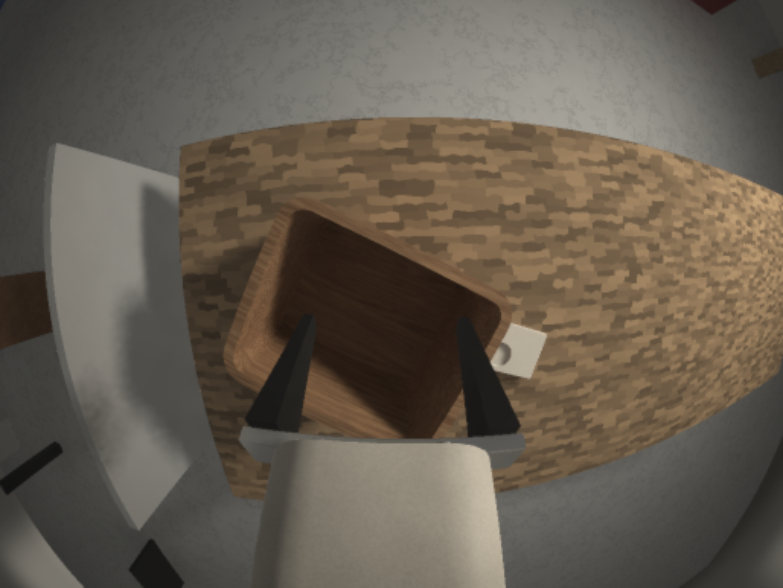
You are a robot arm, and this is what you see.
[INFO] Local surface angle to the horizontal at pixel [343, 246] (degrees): 0
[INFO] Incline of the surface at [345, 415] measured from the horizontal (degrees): 89
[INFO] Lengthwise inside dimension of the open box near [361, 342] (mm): 158
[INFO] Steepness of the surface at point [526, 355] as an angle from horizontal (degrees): 0
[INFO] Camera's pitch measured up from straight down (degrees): 9
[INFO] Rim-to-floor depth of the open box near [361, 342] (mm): 134
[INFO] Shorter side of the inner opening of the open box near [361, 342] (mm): 125
